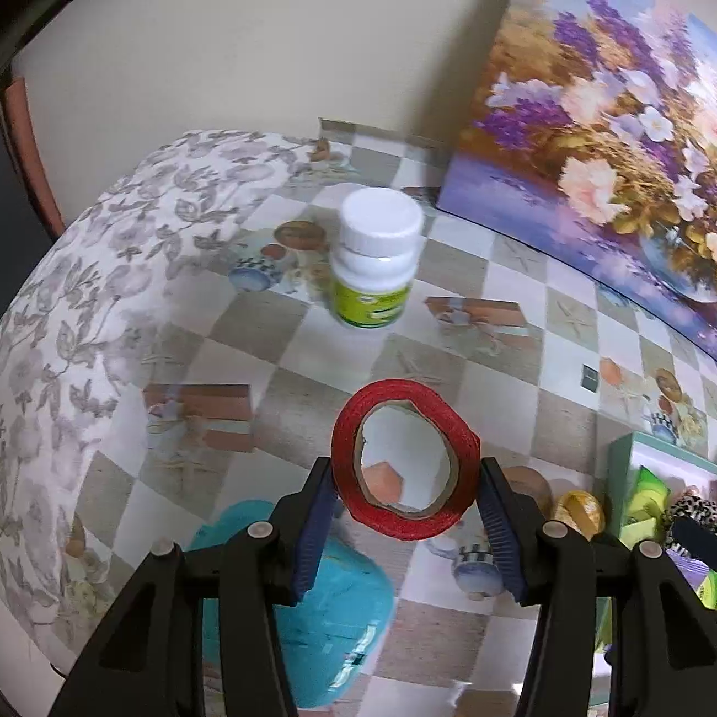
**Question:** To pan the camera from the red ribbon roll seen at (x=406, y=526) toward the flower painting seen at (x=620, y=143), which way should it not turn, left or right?
**Answer:** Left.

**Question:** To shove the flower painting seen at (x=620, y=143) toward the middle of the image, which side of it do you press on, right or left?
**Answer:** Right.

